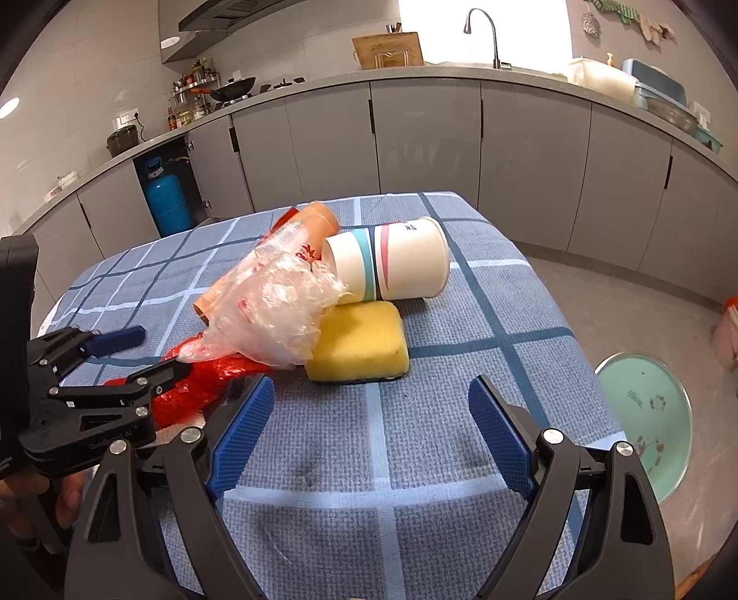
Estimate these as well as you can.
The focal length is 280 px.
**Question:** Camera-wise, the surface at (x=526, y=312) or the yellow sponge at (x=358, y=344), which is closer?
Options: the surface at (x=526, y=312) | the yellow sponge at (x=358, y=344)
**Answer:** the yellow sponge at (x=358, y=344)

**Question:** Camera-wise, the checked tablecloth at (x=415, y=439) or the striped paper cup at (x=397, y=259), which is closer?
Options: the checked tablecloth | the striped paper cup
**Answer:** the checked tablecloth

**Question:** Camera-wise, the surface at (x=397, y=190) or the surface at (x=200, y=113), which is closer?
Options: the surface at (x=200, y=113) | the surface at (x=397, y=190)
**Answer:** the surface at (x=397, y=190)

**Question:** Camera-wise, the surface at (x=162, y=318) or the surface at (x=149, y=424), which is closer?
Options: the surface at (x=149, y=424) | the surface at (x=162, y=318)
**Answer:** the surface at (x=149, y=424)

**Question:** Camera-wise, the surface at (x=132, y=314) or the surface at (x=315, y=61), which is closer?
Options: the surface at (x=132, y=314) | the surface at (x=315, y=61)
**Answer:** the surface at (x=132, y=314)

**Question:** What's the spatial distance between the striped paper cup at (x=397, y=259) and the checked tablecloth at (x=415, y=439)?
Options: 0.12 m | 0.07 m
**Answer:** 0.12 m

